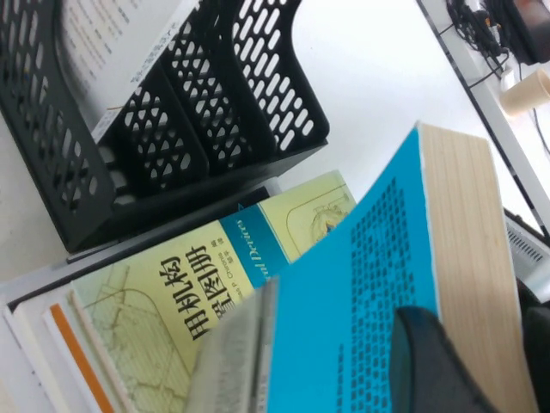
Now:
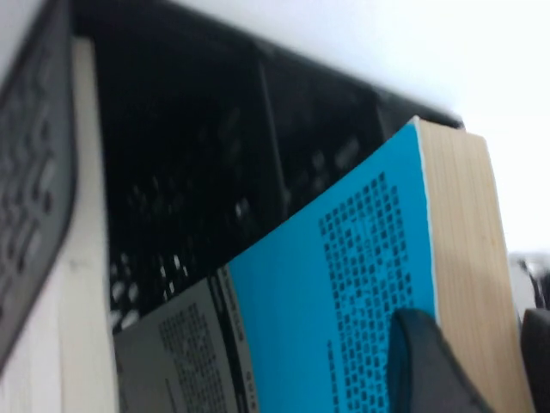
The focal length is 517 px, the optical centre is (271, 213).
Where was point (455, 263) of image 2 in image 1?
moved
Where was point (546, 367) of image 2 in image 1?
on the gripper
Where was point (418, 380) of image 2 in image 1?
on the gripper
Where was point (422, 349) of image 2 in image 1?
on the gripper
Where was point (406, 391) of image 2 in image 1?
on the gripper
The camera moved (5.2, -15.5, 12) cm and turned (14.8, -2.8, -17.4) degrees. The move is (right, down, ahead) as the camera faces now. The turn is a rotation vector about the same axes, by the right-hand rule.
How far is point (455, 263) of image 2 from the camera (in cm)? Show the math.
In image 1: it moved, so can't triangulate
Depth ≈ 11.4 cm
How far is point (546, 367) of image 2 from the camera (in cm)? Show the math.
In image 1: it moves with the camera, so can't triangulate
Depth ≈ 10.2 cm
